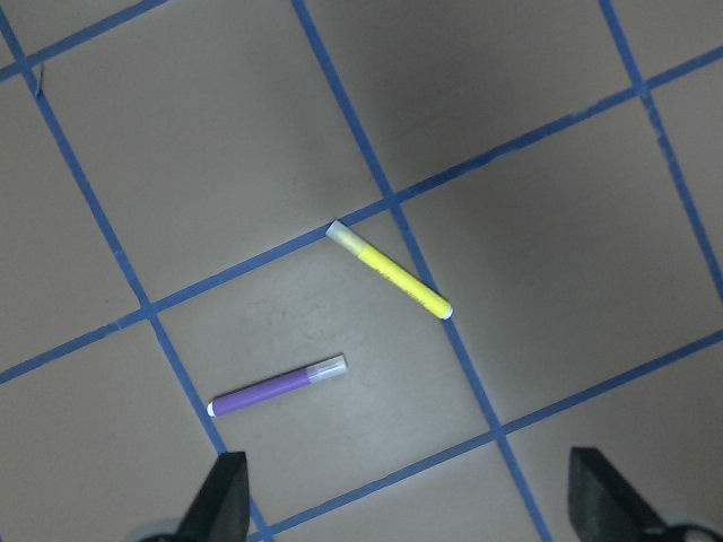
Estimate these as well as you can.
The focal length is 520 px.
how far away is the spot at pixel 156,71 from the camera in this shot 456 mm
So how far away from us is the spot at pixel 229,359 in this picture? 484 mm
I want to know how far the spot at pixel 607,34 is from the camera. 453 mm
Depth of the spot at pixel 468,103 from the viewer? 459 mm
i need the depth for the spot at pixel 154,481 497 mm
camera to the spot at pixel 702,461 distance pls 496 mm
